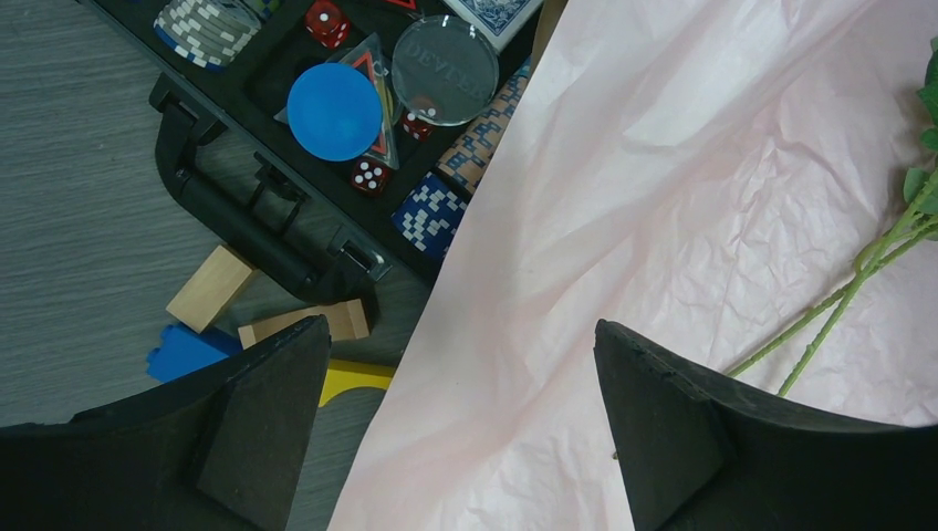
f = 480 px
The vector from the green flower stem near (907,218) to the wooden block near (222,276) has a length of 18.5 inches.
The true width of the wooden block near (222,276) is 1.0 inches.
At its longest, the wooden block near (222,276) measures roughly 2.0 inches.
The distance between the lens and the wooden block near (222,276) is 11.1 inches.
